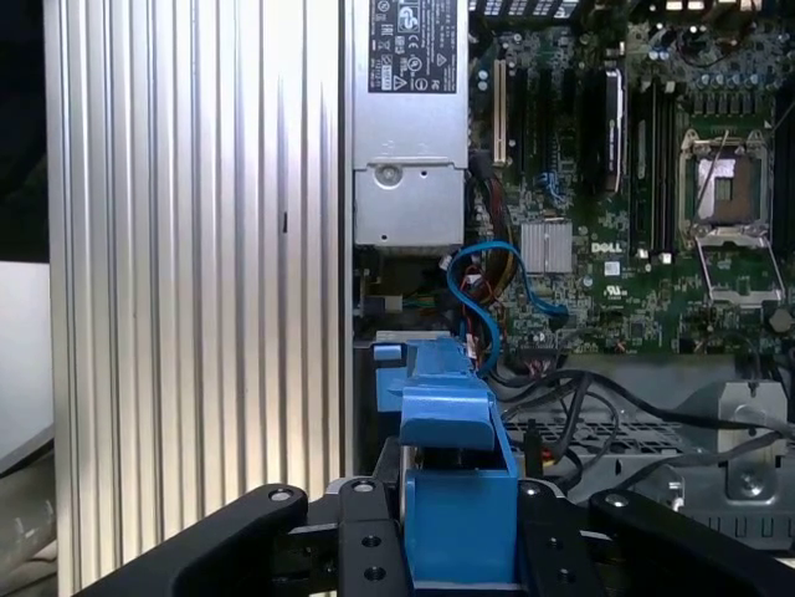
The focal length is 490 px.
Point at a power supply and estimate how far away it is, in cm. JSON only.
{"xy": [411, 112], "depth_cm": 27.7}
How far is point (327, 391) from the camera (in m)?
0.45
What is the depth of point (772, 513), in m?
0.35
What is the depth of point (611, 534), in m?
0.11
